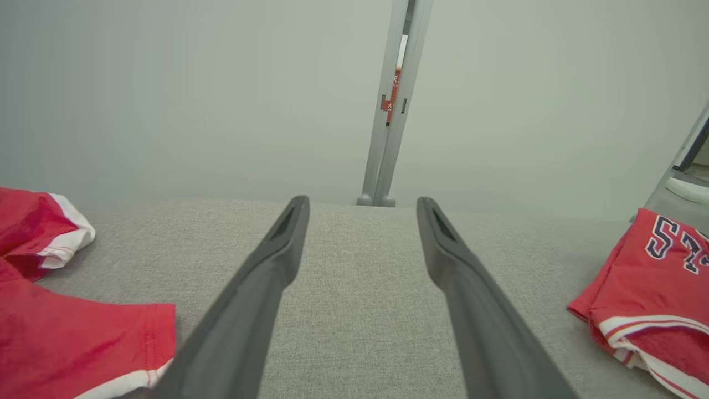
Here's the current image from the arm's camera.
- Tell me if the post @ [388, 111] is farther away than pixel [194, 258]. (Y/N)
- Y
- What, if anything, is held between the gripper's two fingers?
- The gripper isn't holding anything.
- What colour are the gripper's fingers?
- The gripper's fingers are dark grey.
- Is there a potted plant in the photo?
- No, there is no potted plant in the photo.
